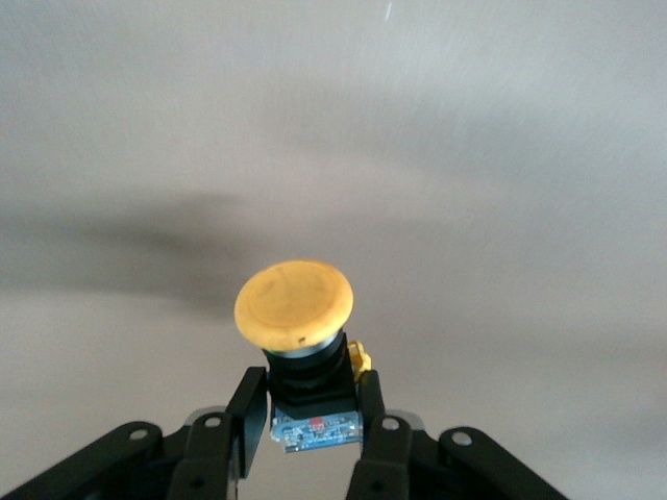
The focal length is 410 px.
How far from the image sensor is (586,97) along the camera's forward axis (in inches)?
9.33

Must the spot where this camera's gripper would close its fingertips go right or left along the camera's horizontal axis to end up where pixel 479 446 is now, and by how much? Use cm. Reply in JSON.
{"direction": "right", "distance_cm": 4.8}

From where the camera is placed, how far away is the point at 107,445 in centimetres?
10.6

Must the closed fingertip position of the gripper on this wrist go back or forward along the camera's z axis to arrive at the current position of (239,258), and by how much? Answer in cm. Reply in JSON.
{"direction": "forward", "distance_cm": 7.5}

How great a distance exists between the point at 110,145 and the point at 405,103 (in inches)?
6.04

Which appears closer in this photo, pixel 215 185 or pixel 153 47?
pixel 153 47

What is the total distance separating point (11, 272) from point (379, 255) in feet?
0.679

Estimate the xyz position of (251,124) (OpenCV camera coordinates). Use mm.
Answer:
(-44, -67, 208)

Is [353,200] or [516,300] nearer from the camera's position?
[353,200]

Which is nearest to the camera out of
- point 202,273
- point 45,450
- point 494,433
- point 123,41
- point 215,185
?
point 123,41

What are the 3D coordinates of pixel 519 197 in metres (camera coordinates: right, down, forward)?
(0.117, -0.037, 0.258)

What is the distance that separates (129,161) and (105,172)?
0.013 m

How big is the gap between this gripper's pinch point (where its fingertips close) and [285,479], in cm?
21.3

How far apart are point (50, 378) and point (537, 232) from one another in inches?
12.93

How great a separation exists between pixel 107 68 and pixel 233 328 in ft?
0.519

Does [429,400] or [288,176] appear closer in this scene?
[288,176]

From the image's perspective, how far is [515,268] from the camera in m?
0.283

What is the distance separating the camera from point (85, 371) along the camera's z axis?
252mm

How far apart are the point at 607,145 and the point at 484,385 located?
0.199 m

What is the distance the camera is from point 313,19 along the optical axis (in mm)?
193

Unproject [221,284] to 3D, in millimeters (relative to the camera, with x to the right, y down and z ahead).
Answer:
(-70, 18, 244)

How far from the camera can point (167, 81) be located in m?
0.192

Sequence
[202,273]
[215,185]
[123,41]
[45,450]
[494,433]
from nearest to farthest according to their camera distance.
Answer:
1. [123,41]
2. [215,185]
3. [202,273]
4. [45,450]
5. [494,433]

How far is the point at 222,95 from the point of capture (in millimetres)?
199

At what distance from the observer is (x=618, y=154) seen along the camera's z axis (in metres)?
0.259

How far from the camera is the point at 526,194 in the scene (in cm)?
25.8

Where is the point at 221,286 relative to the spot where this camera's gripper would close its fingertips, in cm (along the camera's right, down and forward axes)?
(-5.9, -4.3, 8.0)
